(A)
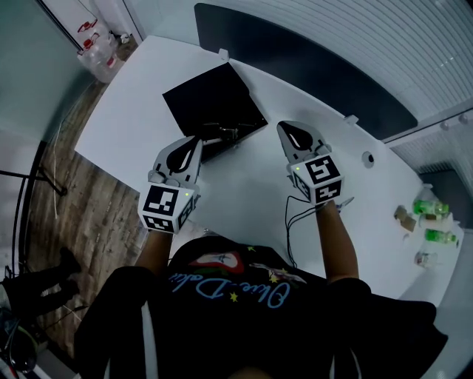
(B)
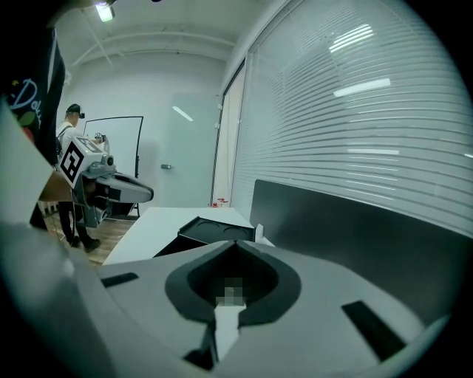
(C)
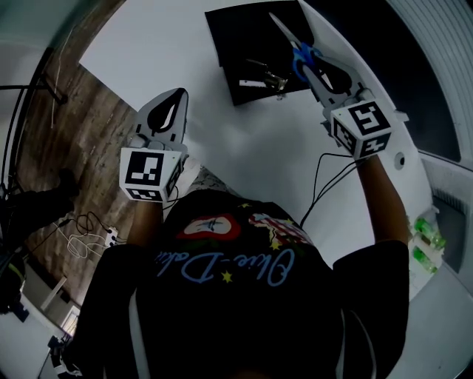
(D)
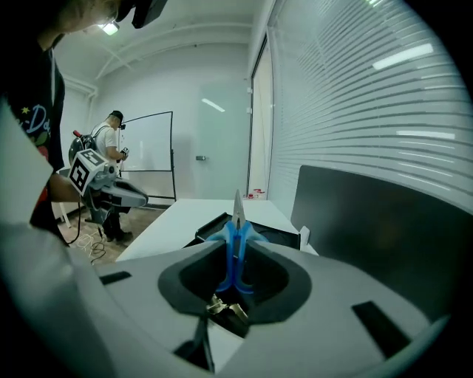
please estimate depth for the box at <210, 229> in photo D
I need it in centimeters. Roughly 29.6 cm
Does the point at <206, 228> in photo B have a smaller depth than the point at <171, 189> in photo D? Yes
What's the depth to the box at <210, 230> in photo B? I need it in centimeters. Roughly 37.2 cm
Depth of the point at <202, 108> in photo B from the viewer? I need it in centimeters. Roughly 158.7 cm
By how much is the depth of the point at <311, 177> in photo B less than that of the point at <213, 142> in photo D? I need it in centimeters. 136.1 cm
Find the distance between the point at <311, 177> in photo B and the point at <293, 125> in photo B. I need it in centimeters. Roughly 22.4 cm
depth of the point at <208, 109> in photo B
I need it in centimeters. Roughly 161.2 cm
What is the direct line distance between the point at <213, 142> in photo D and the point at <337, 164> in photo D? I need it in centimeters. Roughly 168.9 cm
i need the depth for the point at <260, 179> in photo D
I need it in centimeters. Roughly 191.1 cm
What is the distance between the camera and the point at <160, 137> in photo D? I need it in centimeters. Roughly 139.8 cm
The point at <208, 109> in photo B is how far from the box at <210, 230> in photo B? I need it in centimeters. Roughly 194.0 cm
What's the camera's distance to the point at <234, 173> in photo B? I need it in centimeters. Roughly 89.6 cm
